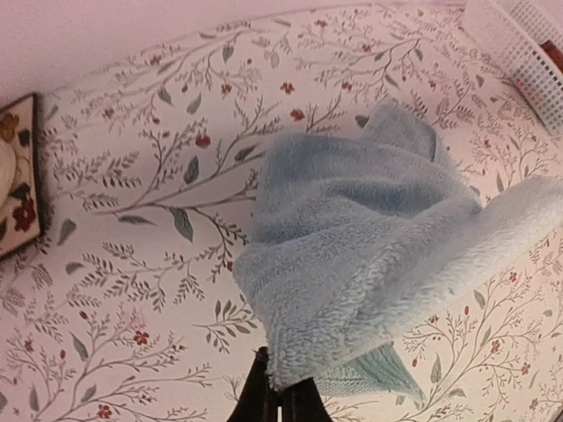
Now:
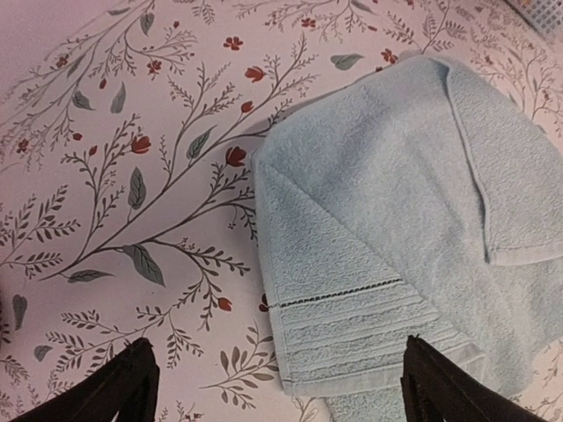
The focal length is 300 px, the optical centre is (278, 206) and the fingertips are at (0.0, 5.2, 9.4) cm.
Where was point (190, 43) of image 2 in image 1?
[256, 78]
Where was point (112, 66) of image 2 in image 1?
[194, 77]
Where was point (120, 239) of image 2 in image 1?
[169, 201]
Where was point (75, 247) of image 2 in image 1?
[132, 197]
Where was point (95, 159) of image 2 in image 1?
[166, 141]
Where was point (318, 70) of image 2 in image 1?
[343, 123]
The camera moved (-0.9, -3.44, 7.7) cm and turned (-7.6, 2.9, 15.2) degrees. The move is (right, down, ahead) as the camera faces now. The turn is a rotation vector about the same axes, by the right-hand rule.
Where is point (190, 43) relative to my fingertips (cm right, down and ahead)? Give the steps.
Same point in image 1: (256, 78)
Lens distortion: too large to triangulate
Depth by eye ≈ 22.9 cm
Right of the camera ≈ -7.7 cm
Down from the camera ≈ -14.3 cm
Offset = (right, down, depth) - fingertips = (-7.7, -14.3, 22.9) - (0.0, 5.2, 9.4) = (-7.7, -19.5, 13.5) cm
Between the fingers? no
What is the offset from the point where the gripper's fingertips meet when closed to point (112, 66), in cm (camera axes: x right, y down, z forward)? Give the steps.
Same point in image 1: (194, 77)
Lens distortion: too large to triangulate
Depth by eye ≈ 22.0 cm
Right of the camera ≈ -14.9 cm
Down from the camera ≈ -12.5 cm
Offset = (right, down, depth) - fingertips = (-14.9, -12.5, 22.0) - (0.0, 5.2, 9.4) = (-14.9, -17.7, 12.6) cm
Between the fingers? no
